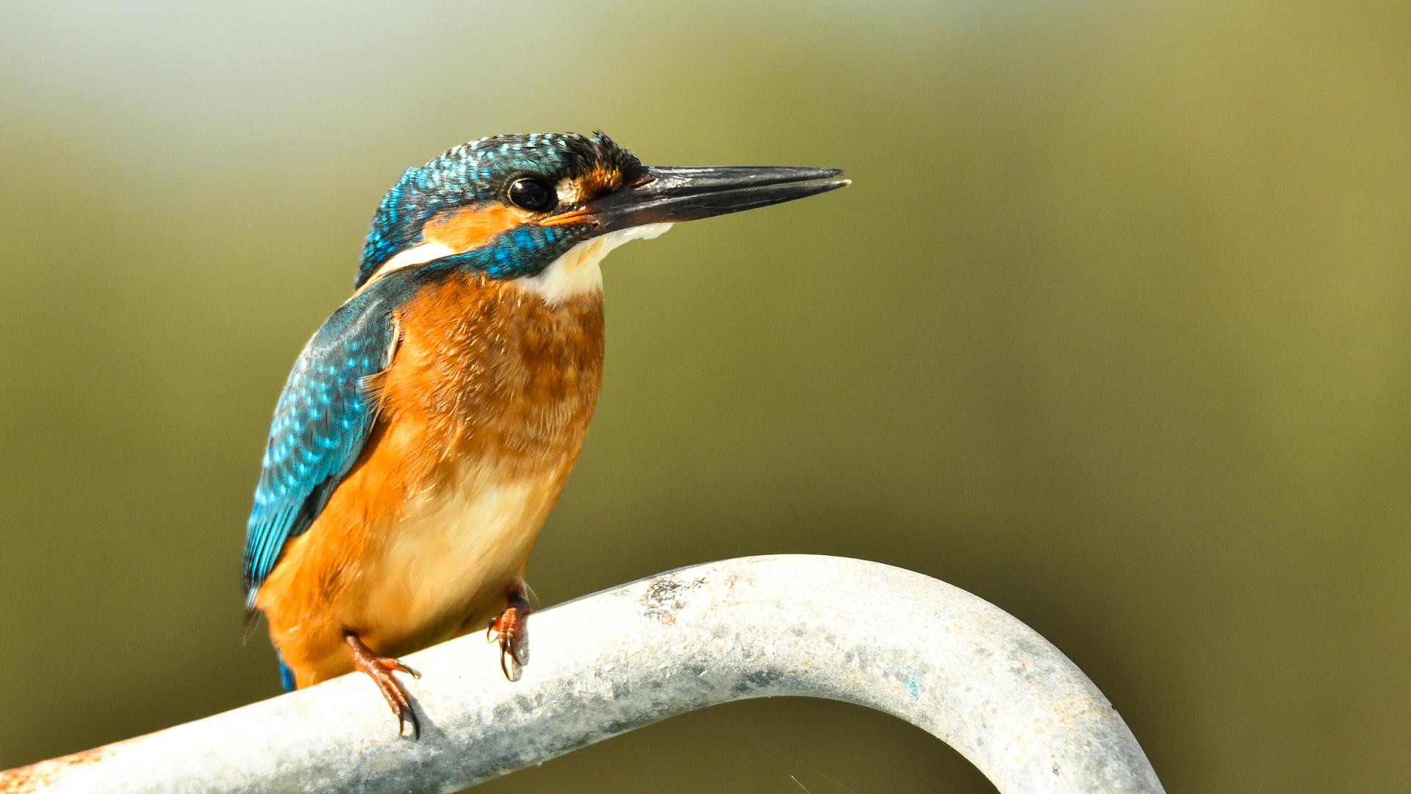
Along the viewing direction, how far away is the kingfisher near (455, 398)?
Around 19.0 cm.
